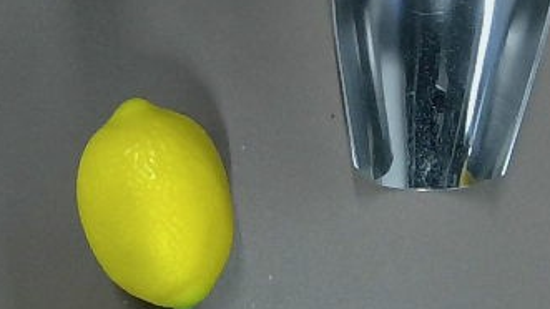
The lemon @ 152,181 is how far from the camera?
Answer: Close to 31.0 cm.
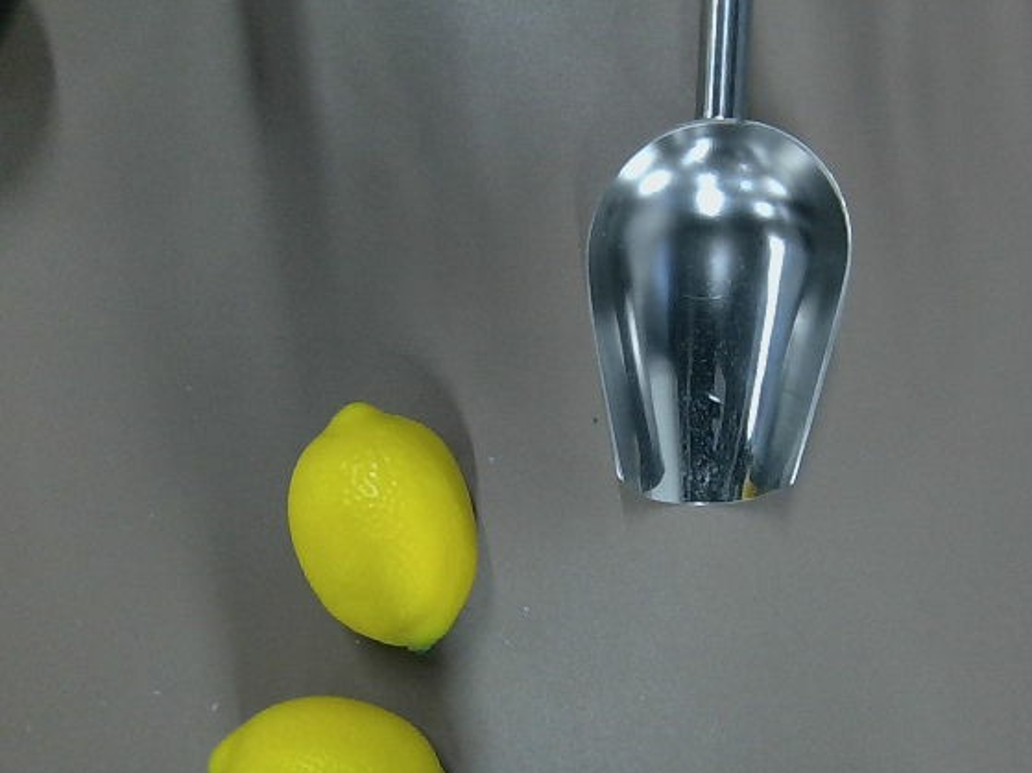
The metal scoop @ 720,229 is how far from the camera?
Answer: Close to 30.9 cm.
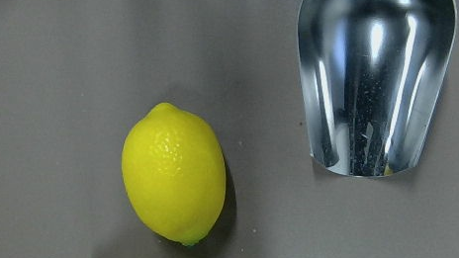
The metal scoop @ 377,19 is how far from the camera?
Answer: Close to 28.3 cm.
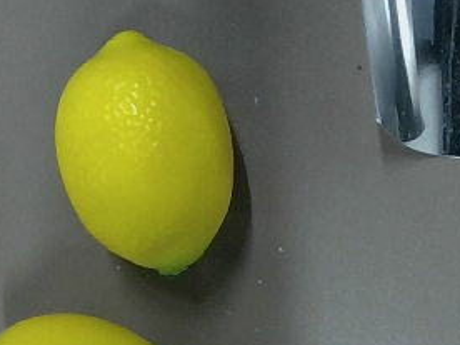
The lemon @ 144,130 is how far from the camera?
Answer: Close to 27.1 cm.
